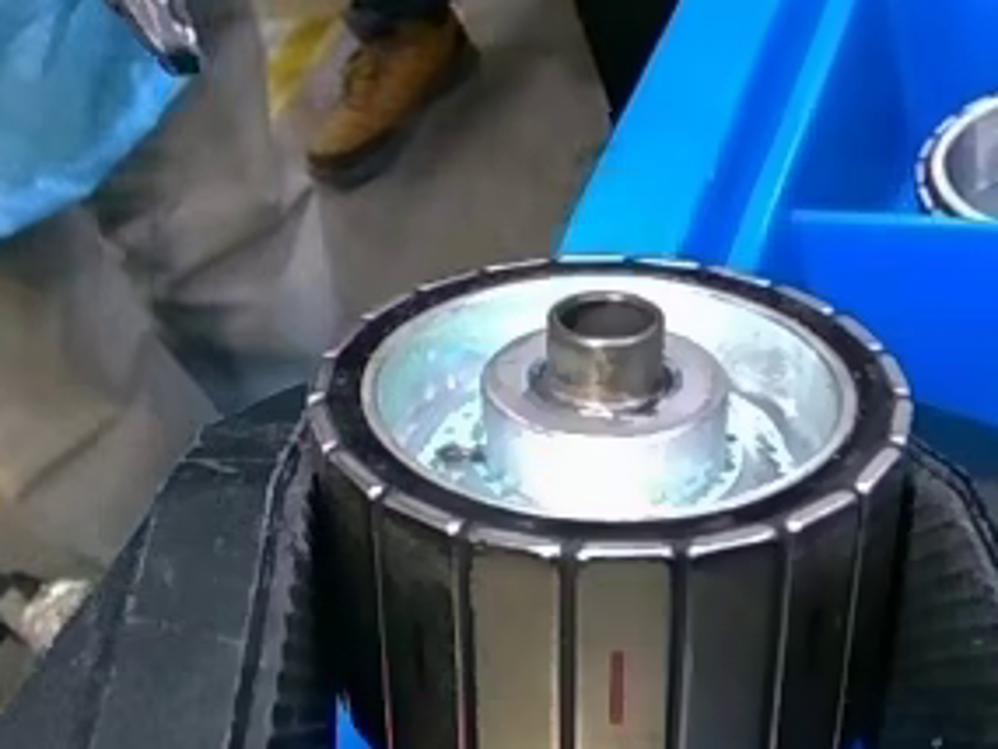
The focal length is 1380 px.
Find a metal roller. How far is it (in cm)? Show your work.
Pixel: (614, 481)
Edges: (320, 551), (891, 551)
Apparent size = 891 − 320 = 571 px
Physical size ≈ 3.3 cm
Depth = focal length × physical size / apparent size = 1380 × 3.3 / 571 = 8.0 cm
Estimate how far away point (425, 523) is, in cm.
7.5
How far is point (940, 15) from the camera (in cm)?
19.0
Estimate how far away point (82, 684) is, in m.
0.067
